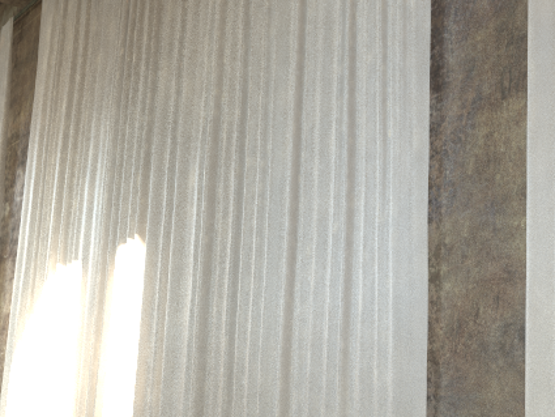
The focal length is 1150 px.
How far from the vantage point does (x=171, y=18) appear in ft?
40.8

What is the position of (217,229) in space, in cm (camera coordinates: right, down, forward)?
(-57, 20, 1087)

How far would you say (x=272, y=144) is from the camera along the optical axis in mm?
10265

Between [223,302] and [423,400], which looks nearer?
[423,400]

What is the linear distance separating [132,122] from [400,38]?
14.6ft

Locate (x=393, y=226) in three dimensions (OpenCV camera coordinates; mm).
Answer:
(848, 140, 8700)

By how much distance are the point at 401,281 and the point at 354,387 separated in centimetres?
90

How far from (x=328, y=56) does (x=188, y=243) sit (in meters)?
2.43

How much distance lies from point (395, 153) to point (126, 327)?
4218 millimetres

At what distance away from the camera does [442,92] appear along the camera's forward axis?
8868 millimetres

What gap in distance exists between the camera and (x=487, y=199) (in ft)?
27.0

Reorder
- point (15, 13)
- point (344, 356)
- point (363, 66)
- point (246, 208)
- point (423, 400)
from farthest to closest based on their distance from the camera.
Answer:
point (15, 13) > point (246, 208) > point (363, 66) > point (344, 356) > point (423, 400)

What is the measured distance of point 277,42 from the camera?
10535mm

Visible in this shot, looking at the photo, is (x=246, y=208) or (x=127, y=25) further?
(x=127, y=25)

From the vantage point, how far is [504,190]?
8129 millimetres

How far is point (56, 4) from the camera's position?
50.5ft

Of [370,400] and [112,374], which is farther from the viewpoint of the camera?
[112,374]

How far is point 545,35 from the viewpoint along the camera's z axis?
791 centimetres

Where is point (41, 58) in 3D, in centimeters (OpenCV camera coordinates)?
(-322, -205, 1547)

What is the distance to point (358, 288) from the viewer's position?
8.92 meters

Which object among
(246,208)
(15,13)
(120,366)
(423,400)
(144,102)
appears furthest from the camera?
(15,13)

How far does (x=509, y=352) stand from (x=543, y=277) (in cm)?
62

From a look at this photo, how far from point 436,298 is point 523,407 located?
1.14 metres
